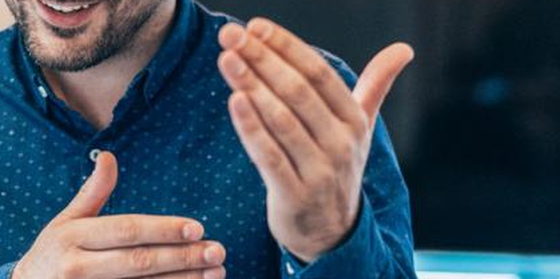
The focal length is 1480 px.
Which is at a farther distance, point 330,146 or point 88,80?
point 88,80

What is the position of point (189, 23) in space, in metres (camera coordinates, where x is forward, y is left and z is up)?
(1.50, 0.09, 0.12)

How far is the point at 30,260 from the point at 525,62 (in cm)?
338

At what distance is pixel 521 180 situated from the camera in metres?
4.31

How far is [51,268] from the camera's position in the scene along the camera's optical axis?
1.03m

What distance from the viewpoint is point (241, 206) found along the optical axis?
140cm

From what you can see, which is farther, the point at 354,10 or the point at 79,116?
the point at 354,10

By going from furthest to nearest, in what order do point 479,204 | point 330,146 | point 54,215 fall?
point 479,204 > point 54,215 > point 330,146

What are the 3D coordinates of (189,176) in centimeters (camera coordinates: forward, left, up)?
(142, 9, -4)

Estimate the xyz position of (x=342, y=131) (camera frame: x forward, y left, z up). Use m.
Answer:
(0.97, -0.04, 0.01)

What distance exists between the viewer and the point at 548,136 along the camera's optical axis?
14.2ft

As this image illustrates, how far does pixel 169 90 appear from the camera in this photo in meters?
1.46

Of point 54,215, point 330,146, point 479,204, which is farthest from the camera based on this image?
point 479,204

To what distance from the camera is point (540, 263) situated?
4.32 m

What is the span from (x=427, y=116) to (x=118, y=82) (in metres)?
2.92

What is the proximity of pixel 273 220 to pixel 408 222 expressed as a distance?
0.31 m

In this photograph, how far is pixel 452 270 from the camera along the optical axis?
4.37 metres

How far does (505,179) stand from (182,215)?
3015 millimetres

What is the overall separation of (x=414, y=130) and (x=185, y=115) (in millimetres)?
2911

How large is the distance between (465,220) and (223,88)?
2.91 m

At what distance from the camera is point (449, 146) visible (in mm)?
4322

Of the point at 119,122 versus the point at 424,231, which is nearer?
the point at 119,122

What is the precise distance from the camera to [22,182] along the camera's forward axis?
1.45m
